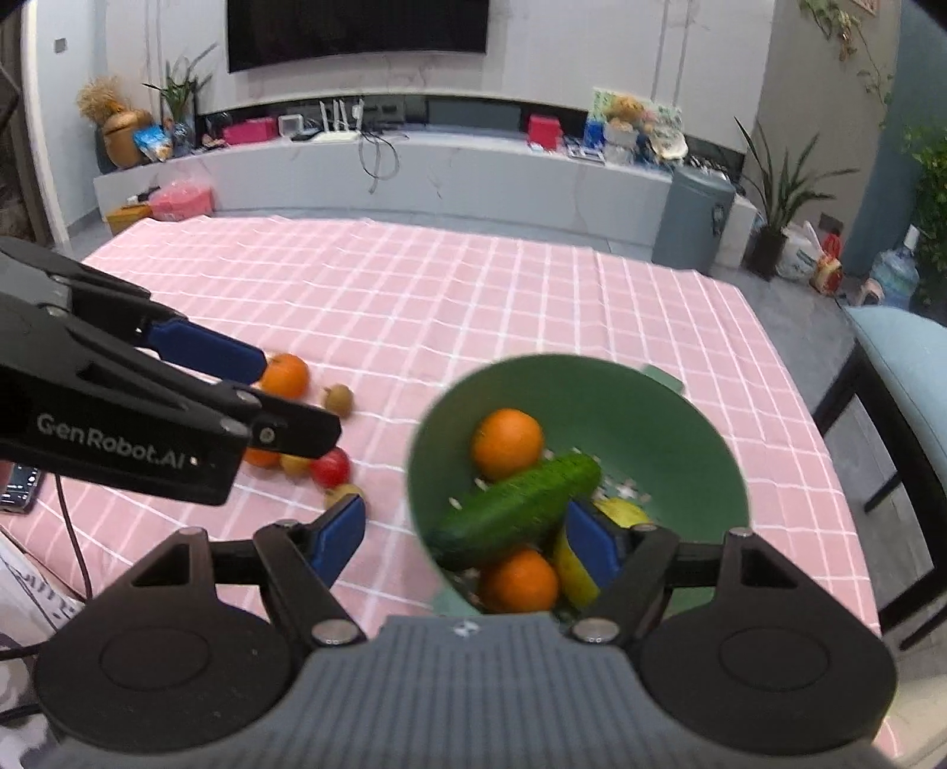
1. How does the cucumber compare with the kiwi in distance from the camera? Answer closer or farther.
closer
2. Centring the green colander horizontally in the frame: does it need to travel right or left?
left
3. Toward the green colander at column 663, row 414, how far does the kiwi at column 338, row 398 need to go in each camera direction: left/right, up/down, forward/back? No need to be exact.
9 inches to the right, 0 inches down, 2 inches back
